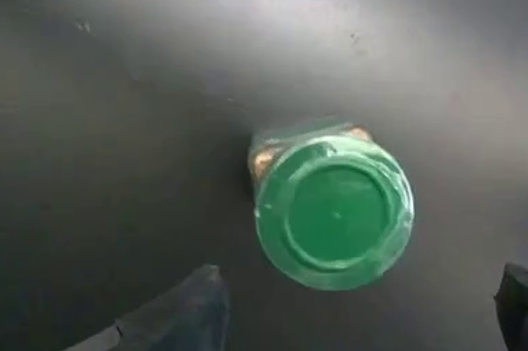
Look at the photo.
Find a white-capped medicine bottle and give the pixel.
There isn't a white-capped medicine bottle in this view.

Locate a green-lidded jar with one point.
column 331, row 213

